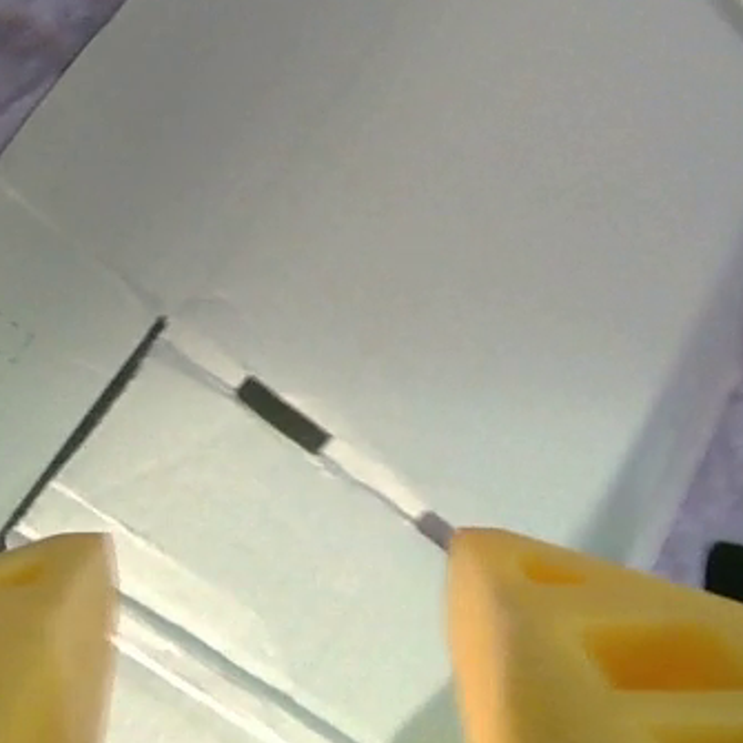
[request] Does the hand have to go higher or lower in its camera image to point at the paper box at (431, 163)? Format: JSON
[reply] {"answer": "up"}
[request] is the gripper right of the paper box at (431, 163)
Format: JSON
[reply] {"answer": false}
[request] How far does the hand have to reach forward to get level with the paper box at (431, 163)? (in metres) A rough figure will do. Format: JSON
[reply] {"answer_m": 0.10}
